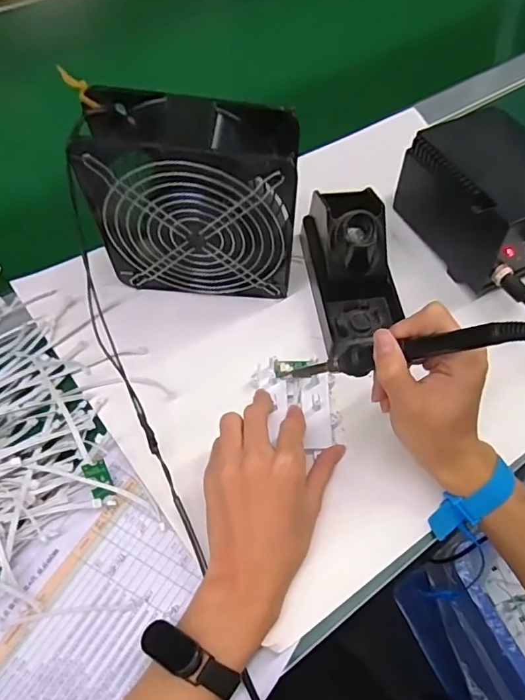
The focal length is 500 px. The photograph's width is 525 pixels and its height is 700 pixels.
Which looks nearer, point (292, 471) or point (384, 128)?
point (292, 471)

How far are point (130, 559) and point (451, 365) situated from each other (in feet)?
0.858

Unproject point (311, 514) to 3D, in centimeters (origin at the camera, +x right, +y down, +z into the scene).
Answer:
(3.5, 11.9, 33.9)

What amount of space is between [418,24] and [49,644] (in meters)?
1.607

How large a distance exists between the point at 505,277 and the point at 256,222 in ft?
0.762

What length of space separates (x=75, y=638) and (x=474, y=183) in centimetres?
46.8

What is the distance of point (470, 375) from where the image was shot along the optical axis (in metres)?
0.312

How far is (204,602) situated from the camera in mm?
294

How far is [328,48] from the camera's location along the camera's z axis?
5.037 ft

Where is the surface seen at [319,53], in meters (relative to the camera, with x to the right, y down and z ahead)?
(0.172, -0.813, 1.552)

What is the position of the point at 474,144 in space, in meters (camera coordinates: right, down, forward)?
(0.186, -0.174, 0.450)

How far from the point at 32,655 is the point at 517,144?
1.813ft

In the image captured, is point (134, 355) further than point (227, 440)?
Yes

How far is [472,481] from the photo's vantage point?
333mm

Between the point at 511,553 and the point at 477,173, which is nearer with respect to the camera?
the point at 511,553

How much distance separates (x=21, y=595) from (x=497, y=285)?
18.04 inches

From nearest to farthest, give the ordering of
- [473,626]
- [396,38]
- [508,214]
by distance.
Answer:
[508,214], [473,626], [396,38]

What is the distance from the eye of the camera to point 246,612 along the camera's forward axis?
11.38 inches

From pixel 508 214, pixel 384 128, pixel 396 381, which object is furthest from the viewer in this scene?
pixel 384 128

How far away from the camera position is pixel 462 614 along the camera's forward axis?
473 millimetres

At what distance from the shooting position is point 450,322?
0.307 metres

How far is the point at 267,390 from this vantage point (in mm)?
410

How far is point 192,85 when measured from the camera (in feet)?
5.058
